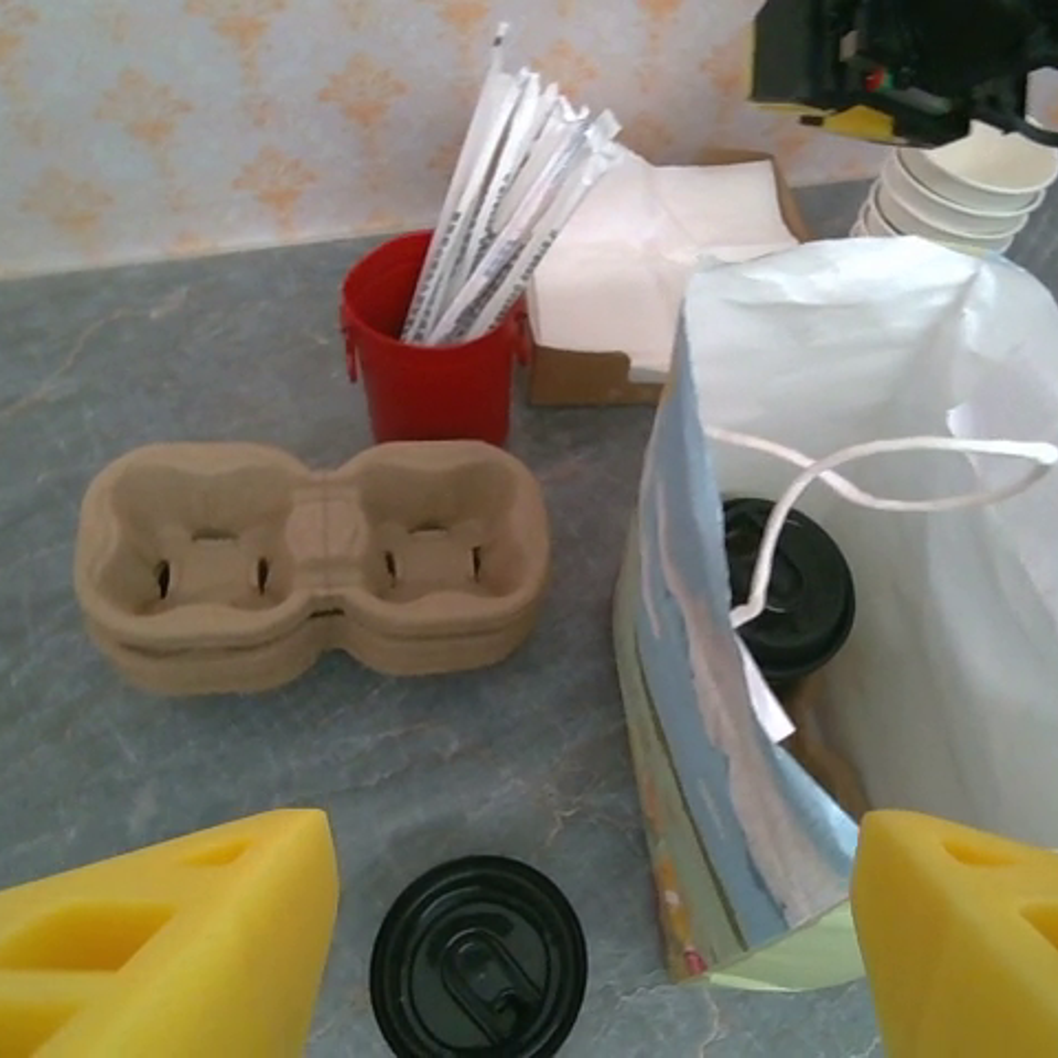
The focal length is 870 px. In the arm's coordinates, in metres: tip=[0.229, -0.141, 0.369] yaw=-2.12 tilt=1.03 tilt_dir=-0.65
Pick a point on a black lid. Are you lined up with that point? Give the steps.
Black lid: pixel (477, 970)
Spot straight below the gripper: (491, 1024)
Offset right in the picture ≈ -0.007 m
Offset up in the picture ≈ 0.021 m
Picture right, in the arm's axes = (cos(yaw), sin(yaw)) = (cos(-2.12), sin(-2.12)) = (-0.522, -0.853)
Picture up, in the arm's axes = (-sin(yaw), cos(yaw)) = (0.853, -0.522)
Move = offset right × picture right + offset up × picture up = -0.007 × (-0.522, -0.853) + 0.021 × (0.853, -0.522) = (0.022, -0.005) m
Target = tip + move = (0.229, -0.141) + (0.022, -0.005) = (0.251, -0.146) m
Length of the move = √(0.022² + (-0.005)²) = 0.023 m
Lined up (within 0.02 m)? 0.023 ≥ 0.02, so no
